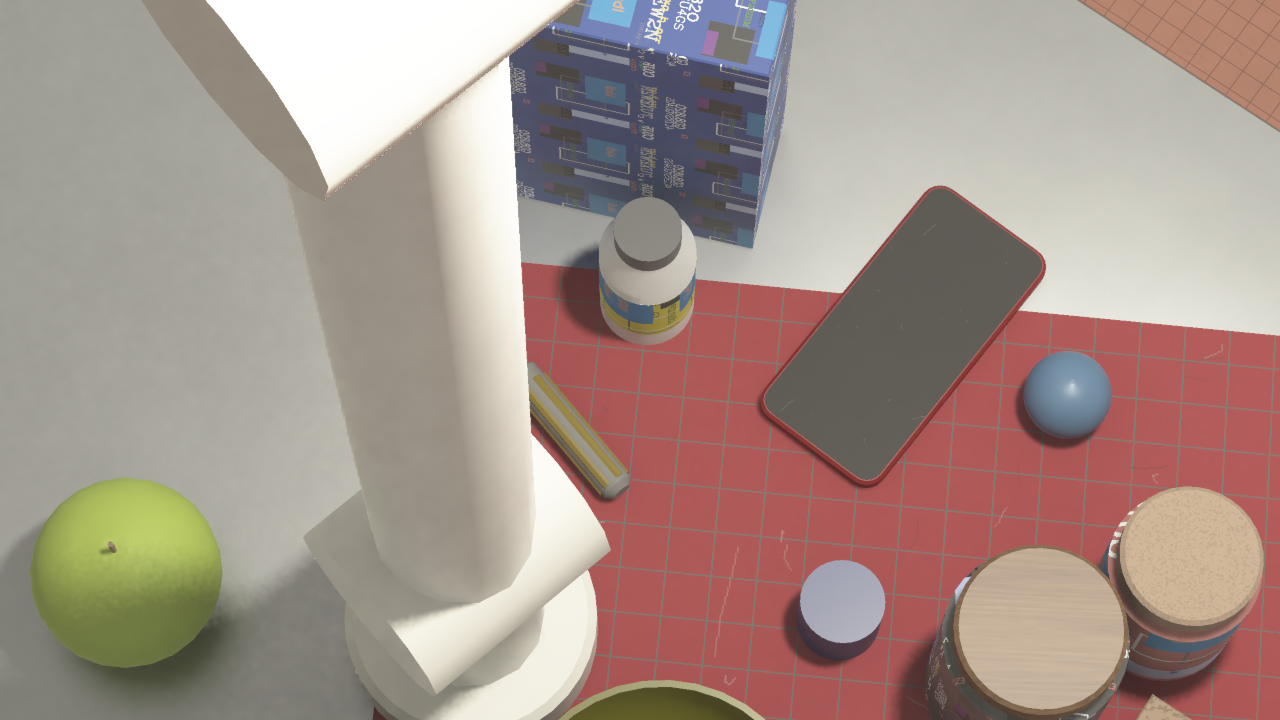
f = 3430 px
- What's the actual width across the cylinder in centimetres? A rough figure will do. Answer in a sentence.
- I'd say 4 cm.
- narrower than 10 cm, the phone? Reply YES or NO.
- YES.
